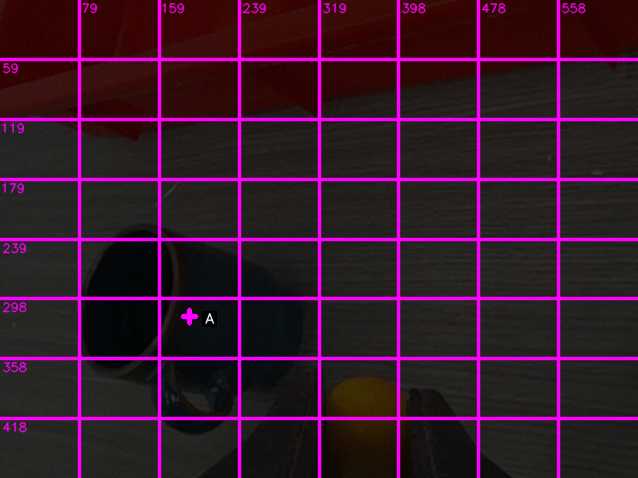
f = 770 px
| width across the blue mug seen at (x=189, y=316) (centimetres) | 7 |
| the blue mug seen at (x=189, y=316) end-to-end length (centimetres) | 9 |
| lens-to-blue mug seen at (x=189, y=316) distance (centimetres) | 29 |
